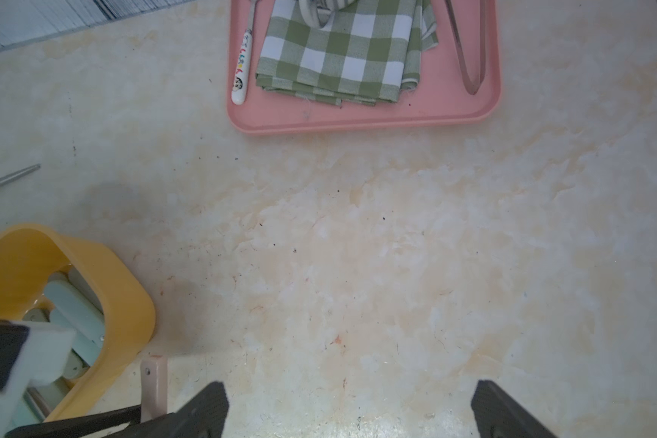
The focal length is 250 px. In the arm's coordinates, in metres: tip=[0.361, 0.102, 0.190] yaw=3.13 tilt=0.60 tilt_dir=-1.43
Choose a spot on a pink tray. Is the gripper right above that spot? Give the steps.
Pink tray: pixel (439, 103)
Where the gripper would land: (370, 314)
Error right in the picture ~ 0.076 m
Error up in the picture ~ 0.218 m
Picture right, in the arm's axes = (cos(yaw), sin(yaw)) = (cos(3.13), sin(3.13)) = (-1.000, 0.012)
Picture up, in the arm's axes = (-sin(yaw), cos(yaw)) = (-0.012, -1.000)
Move = error right * picture right + error up * picture up = 0.076 * (-1.000, 0.012) + 0.218 * (-0.012, -1.000) = (-0.079, -0.217) m
New position = tip + move = (0.361, 0.102) + (-0.079, -0.217) = (0.282, -0.115) m
Distance to move = sqrt((-0.079)**2 + (-0.217)**2) = 0.231 m
Lined up (within 0.02 m)? 0.231 >= 0.02, so no
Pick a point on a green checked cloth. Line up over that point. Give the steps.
Green checked cloth: pixel (356, 59)
Where the gripper would land: (370, 314)
Error right in the picture ~ -0.016 m
Error up in the picture ~ 0.264 m
Picture right, in the arm's axes = (cos(yaw), sin(yaw)) = (cos(3.13), sin(3.13)) = (-1.000, 0.012)
Picture up, in the arm's axes = (-sin(yaw), cos(yaw)) = (-0.012, -1.000)
Move = error right * picture right + error up * picture up = -0.016 * (-1.000, 0.012) + 0.264 * (-0.012, -1.000) = (0.013, -0.264) m
New position = tip + move = (0.361, 0.102) + (0.013, -0.264) = (0.374, -0.162) m
Distance to move = sqrt(0.013**2 + (-0.264)**2) = 0.264 m
Already lined up (within 0.02 m)? 0.264 >= 0.02, so no
